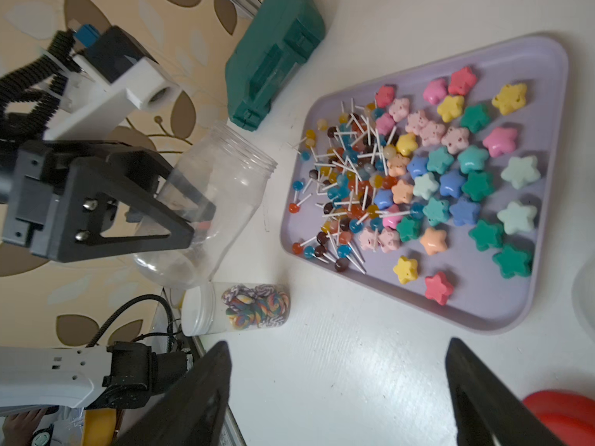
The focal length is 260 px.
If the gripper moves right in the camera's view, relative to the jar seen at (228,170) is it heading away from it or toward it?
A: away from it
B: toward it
A: away from it
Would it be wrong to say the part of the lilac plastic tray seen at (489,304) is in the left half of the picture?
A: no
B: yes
B: yes
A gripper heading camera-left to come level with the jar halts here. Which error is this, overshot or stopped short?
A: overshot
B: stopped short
B: stopped short
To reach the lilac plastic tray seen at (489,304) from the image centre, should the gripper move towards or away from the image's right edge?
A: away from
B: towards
B: towards
